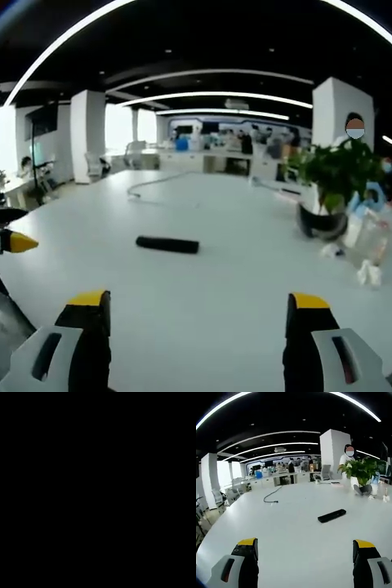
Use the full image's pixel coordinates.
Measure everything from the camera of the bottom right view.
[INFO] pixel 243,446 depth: 384.9 cm.
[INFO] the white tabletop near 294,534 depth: 28.6 cm.
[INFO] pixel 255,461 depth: 587.8 cm.
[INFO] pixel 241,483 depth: 263.1 cm.
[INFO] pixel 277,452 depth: 568.7 cm.
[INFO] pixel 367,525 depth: 23.8 cm.
